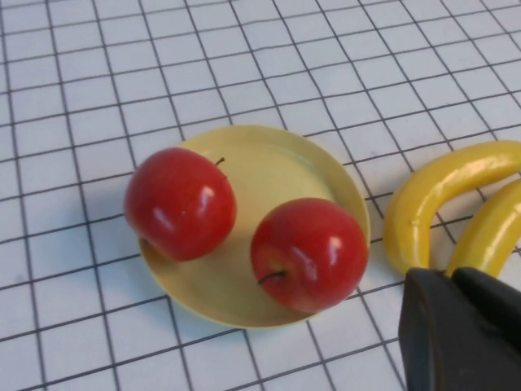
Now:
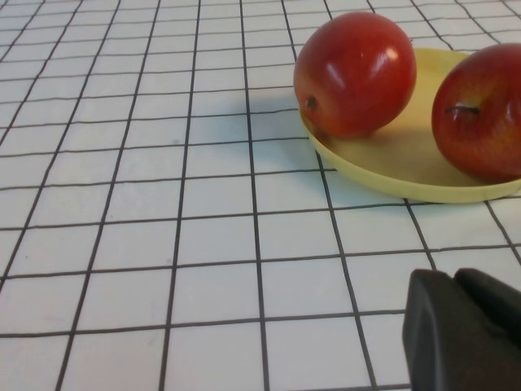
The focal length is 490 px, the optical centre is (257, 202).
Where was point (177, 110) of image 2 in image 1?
[11, 228]
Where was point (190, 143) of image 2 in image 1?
[34, 278]
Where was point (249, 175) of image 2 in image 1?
[101, 315]
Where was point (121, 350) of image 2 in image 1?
out of view
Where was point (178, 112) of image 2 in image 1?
[13, 232]
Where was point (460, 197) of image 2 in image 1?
[283, 323]
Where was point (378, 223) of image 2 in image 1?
[221, 355]
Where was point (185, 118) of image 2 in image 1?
[21, 240]
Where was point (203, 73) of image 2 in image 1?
[28, 162]
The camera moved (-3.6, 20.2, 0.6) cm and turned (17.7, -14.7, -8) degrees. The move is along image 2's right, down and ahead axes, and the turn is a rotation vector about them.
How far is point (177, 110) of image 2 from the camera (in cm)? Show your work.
Same point in image 1: (11, 228)
Lens distortion: small
Without the rotation = (11, 228) rotated by (-17.7, 14.7, 8) degrees = (133, 352)
Parallax in y = 352 - 110 = 242 px
Pixels from centre = 352 - 202 = 150 px
Depth = (focal length × move down - pixels from centre × move ahead) / parallax = (490 × 20.2 - 150 × 0.6) / 242 = (9898 - 90) / 242 = 9808 / 242 = 40.5 cm
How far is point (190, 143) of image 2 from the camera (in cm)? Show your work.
Same point in image 1: (34, 278)
Lens distortion: small
Without the rotation = (34, 278) rotated by (-17.7, 14.7, 8) degrees = (142, 408)
Parallax in y = 408 - 143 = 265 px
Pixels from centre = 408 - 202 = 206 px
Depth = (focal length × move down - pixels from centre × move ahead) / parallax = (490 × 20.2 - 206 × 0.6) / 265 = (9898 - 123.6) / 265 = 9774.4 / 265 = 36.9 cm
